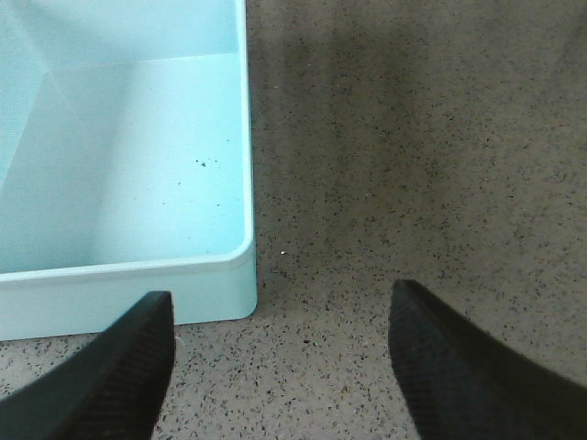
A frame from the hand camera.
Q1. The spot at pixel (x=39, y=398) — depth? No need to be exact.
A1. about 3 in

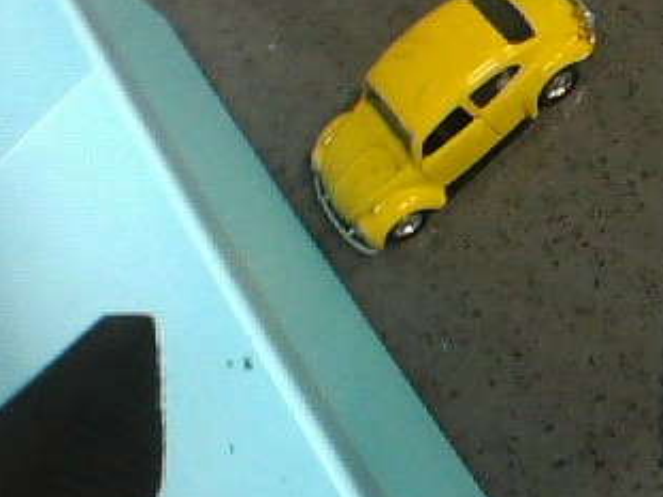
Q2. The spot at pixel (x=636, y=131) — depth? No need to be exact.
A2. about 13 in

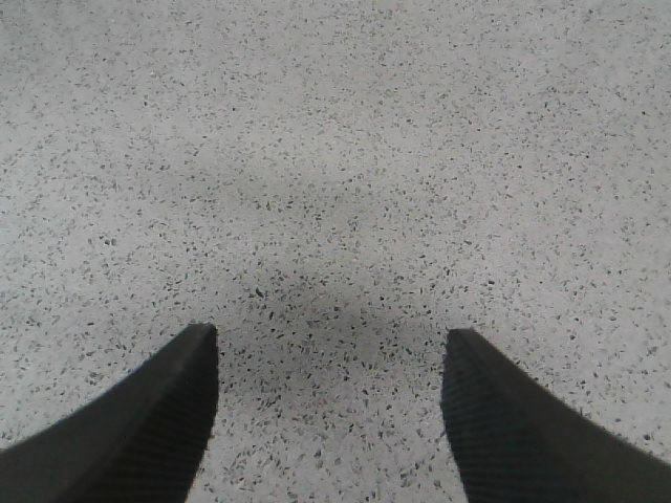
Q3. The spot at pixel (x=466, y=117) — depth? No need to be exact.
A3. about 12 in

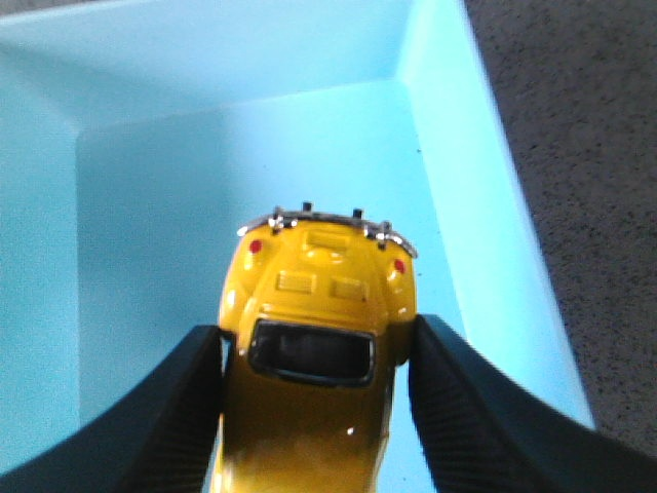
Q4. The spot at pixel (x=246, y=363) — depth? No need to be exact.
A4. about 4 in

